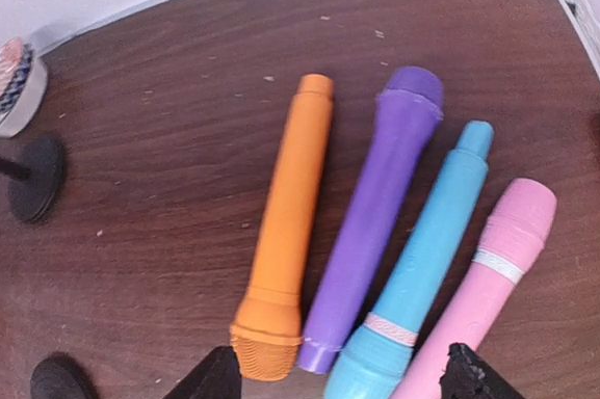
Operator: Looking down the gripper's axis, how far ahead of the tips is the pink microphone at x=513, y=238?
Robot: 12 centimetres
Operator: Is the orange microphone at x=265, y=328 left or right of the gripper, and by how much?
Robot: left by 5 centimetres
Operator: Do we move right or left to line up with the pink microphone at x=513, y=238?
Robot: right
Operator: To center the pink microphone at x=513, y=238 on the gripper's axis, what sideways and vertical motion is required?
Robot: right by 12 centimetres; down by 4 centimetres
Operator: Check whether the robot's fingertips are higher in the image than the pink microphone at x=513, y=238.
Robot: no
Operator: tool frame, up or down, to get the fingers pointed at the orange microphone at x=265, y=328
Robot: down
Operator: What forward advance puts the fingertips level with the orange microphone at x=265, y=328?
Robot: 9 centimetres
